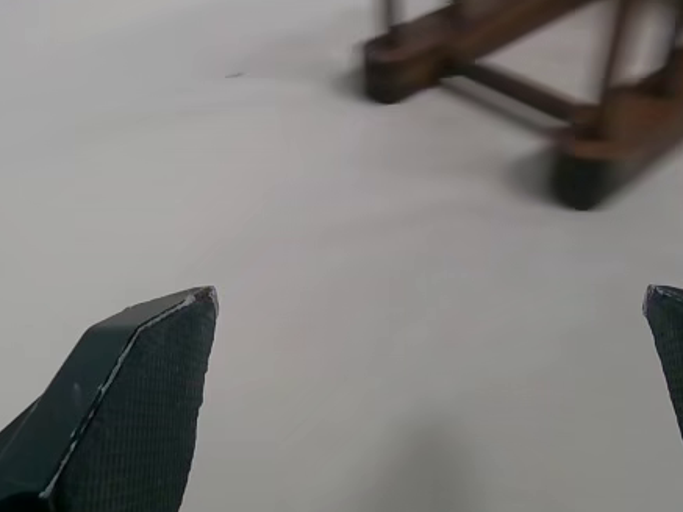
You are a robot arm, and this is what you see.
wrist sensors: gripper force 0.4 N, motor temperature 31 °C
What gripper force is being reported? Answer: 0.4 N
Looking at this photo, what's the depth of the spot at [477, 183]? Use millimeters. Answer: about 200 mm
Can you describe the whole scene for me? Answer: Two dark gripper fingers with ridged inner faces reach in from the lower left and right edges over a plain pale surface. At the upper right is part of a blurry brown frame with dark ends, cut off by the edge of the photo. A small dark mark is also visible on the surface toward the upper left.
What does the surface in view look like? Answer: Smooth and whitish-grey
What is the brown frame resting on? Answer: A pale, plain surface
